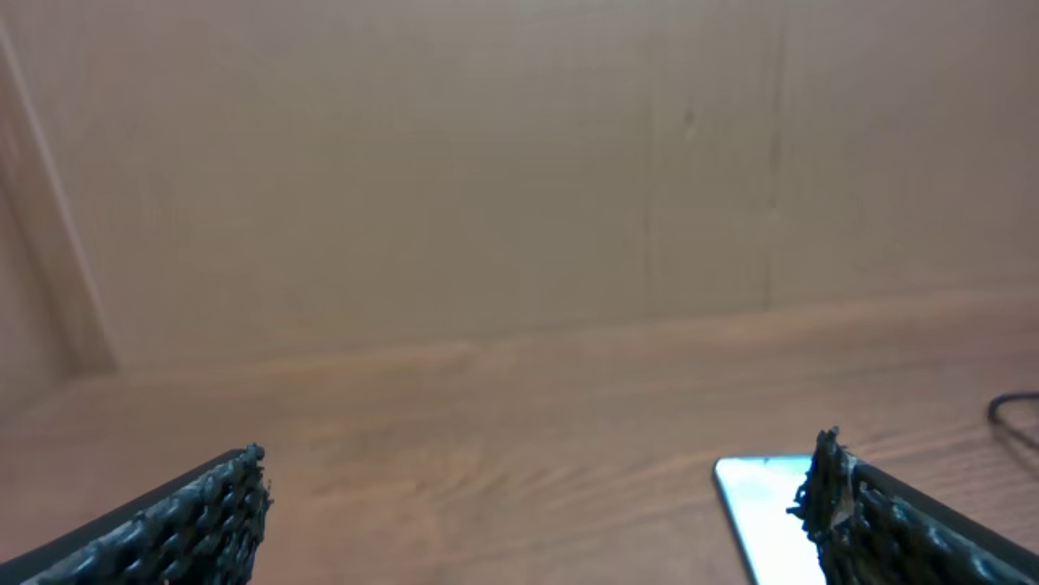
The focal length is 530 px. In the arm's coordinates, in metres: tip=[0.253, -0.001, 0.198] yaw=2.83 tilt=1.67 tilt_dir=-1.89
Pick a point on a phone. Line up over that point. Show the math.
Phone: pixel (758, 480)
Going straight down, the gripper lands: below the picture
Error right in the picture ≈ 0.149 m
Error up in the picture ≈ 0.218 m
Picture right, in the arm's axes = (cos(yaw), sin(yaw)) = (cos(2.83), sin(2.83)) = (-0.952, 0.307)
Picture up, in the arm's axes = (-sin(yaw), cos(yaw)) = (-0.307, -0.952)
Move = error right × picture right + error up × picture up = 0.149 × (-0.952, 0.307) + 0.218 × (-0.307, -0.952) = (-0.209, -0.162) m
Target = tip + move = (0.253, -0.001) + (-0.209, -0.162) = (0.044, -0.163) m
Length of the move = √((-0.209)² + (-0.162)²) = 0.264 m
Lined up already (within 0.02 m)? 0.264 ≥ 0.02, so no
